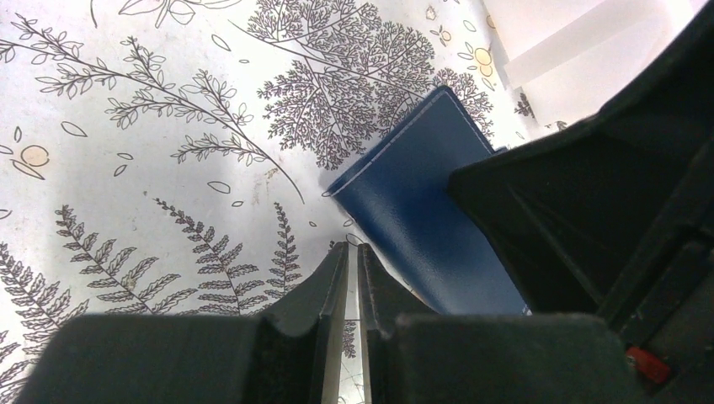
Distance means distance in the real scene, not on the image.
<question>The point at (61, 80) from the point at (535, 128), distance?</question>
<answer>8.6in</answer>
<question>How far is the point at (535, 128) from me, looking through this camera?</question>
<answer>8.0in</answer>
<question>What is the distance between the camera and the point at (329, 109)?</question>
<answer>6.3in</answer>
